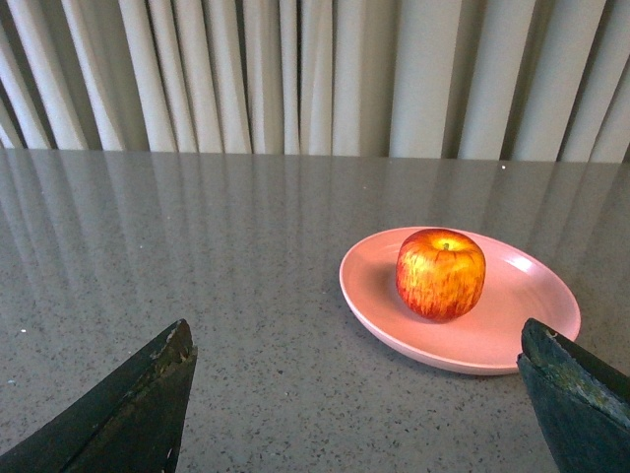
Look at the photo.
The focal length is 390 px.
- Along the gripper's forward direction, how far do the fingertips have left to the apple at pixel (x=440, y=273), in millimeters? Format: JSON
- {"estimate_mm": 163}
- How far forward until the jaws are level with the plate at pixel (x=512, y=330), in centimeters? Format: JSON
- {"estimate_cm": 16.3}
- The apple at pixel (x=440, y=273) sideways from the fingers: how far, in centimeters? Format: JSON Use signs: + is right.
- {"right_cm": 8.4}
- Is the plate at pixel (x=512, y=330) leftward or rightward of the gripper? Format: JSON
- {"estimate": "right"}
